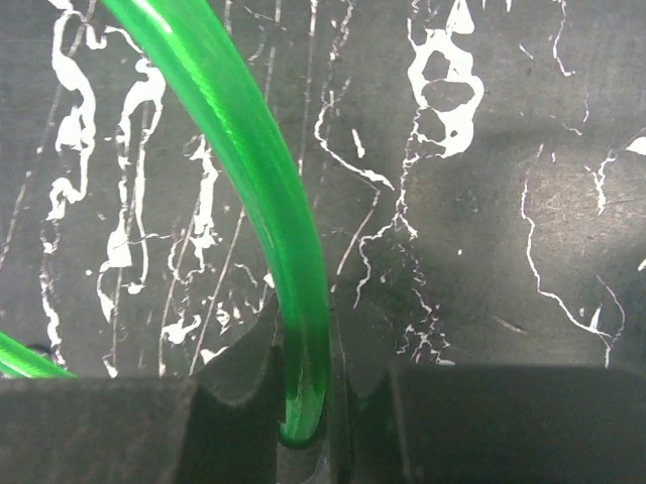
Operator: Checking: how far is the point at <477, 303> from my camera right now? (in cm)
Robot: 15.7 centimetres
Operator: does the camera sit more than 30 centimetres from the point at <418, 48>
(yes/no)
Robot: no
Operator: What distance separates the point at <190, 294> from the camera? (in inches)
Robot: 7.7 inches
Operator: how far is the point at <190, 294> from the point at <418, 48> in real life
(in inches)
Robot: 5.4 inches
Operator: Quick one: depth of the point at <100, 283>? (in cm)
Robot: 21.1 centimetres
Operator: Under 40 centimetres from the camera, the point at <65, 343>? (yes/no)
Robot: yes
